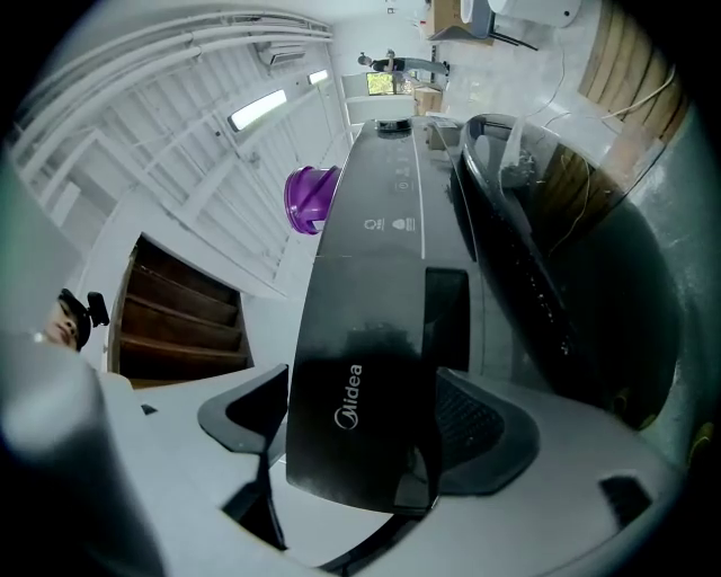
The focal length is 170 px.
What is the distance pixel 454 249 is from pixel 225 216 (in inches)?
90.14

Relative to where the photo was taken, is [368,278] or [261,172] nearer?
[368,278]

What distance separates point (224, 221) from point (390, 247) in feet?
7.27

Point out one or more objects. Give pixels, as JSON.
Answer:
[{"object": "round door", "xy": [563, 283]}]

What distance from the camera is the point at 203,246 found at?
1.17 meters

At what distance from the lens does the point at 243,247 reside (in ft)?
6.24

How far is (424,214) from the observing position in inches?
5.53

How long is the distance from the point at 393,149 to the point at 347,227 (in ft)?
0.50

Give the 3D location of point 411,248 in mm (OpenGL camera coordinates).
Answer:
(43, 32, -136)

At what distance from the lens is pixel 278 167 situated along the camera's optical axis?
2252mm

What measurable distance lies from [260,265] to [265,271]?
127 mm

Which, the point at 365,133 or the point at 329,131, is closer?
the point at 365,133

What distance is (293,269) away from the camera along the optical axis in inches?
121.19

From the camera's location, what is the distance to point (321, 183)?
31.5 cm

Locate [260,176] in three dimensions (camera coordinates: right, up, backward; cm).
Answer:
(-139.7, 154.8, -194.6)

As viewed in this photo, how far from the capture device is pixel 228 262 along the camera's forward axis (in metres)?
1.47

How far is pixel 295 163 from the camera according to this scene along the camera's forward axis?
2646 mm

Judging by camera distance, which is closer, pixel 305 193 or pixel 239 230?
pixel 305 193
